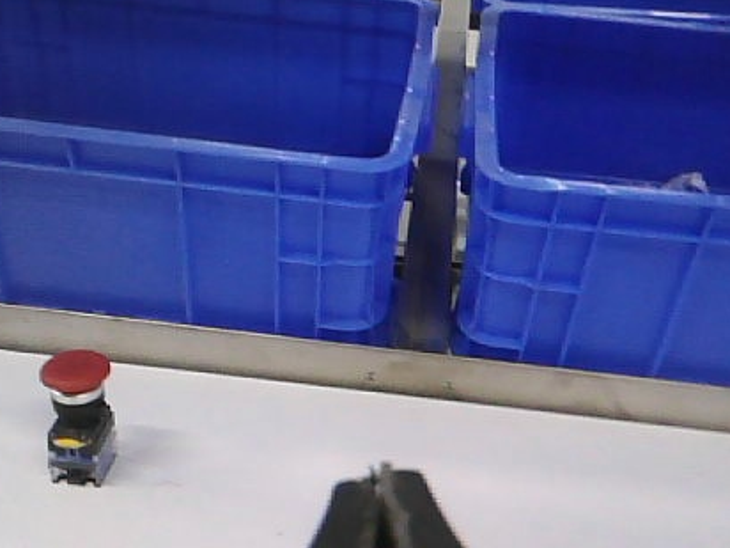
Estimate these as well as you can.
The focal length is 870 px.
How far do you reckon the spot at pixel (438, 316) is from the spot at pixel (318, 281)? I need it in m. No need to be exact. 0.10 meters
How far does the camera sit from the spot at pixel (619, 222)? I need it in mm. 529 millimeters
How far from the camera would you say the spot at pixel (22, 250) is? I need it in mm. 609 millimeters
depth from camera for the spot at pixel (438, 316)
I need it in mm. 634 millimeters
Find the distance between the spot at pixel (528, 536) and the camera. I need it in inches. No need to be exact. 20 inches
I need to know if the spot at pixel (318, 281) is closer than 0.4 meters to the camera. no
